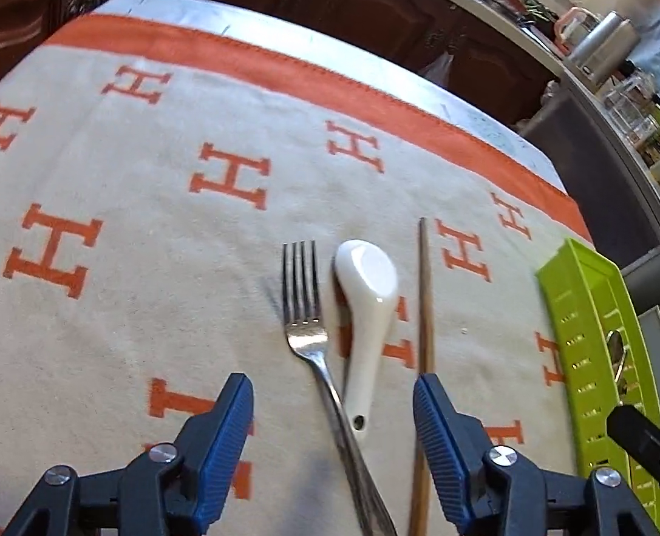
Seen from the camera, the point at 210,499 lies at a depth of 6.7 cm.
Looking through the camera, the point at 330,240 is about 22.0 cm away.
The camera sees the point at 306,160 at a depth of 24.9 cm.
